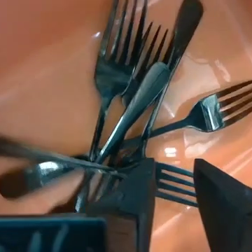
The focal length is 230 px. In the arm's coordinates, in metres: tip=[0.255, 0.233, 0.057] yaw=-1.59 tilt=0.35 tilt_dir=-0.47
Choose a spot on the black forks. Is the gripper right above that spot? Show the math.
Black forks: pixel (138, 105)
Where the gripper would land: (156, 151)
Gap right in the image ≈ -0.014 m
Gap up in the image ≈ 0.033 m
Image right, in the arm's axes = (cos(yaw), sin(yaw)) = (cos(-1.59), sin(-1.59)) = (-0.019, -1.000)
Image up, in the arm's axes = (-sin(yaw), cos(yaw)) = (1.000, -0.019)
Move = gap right * image right + gap up * image up = -0.014 * (-0.019, -1.000) + 0.033 * (1.000, -0.019) = (0.033, 0.013) m
New position = tip + move = (0.255, 0.233) + (0.033, 0.013) = (0.288, 0.246) m
Distance to move = sqrt(0.033^2 + 0.013^2) = 0.035 m
Lined up (within 0.02 m)? 0.035 >= 0.02, so no
